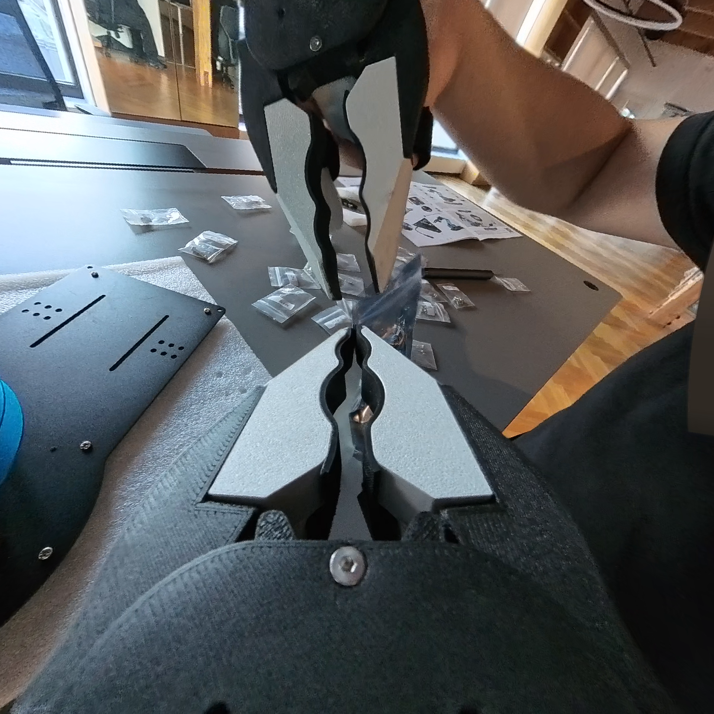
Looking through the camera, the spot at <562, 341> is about 18.3 inches away.
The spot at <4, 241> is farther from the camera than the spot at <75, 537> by 4.9 inches.
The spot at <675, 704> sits 4.8 inches from the camera.
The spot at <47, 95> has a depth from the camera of 61.5 inches.
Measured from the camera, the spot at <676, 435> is 6.6 inches away.
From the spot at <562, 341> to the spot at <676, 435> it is 13.2 inches.
